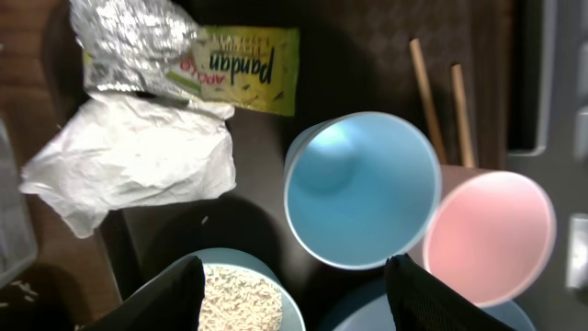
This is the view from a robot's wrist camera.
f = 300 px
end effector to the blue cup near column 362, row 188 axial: 103 millimetres
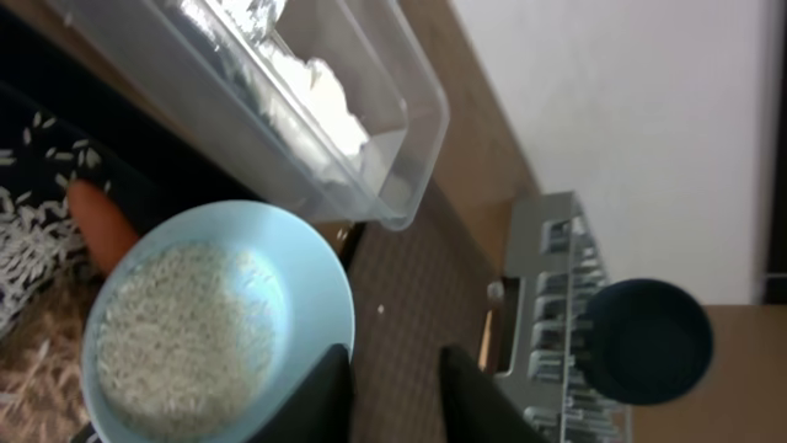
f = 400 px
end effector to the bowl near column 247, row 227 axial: 102 millimetres
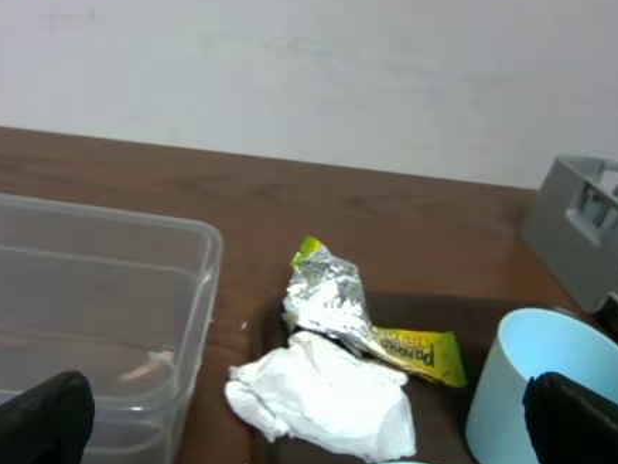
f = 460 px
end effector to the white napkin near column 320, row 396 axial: 133 millimetres
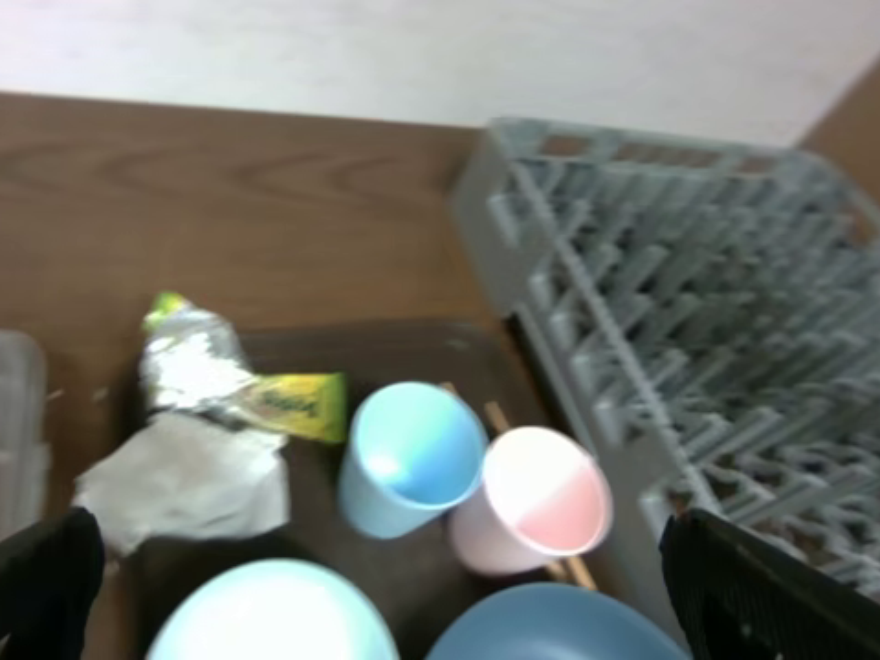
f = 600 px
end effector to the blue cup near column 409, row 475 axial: 242 millimetres
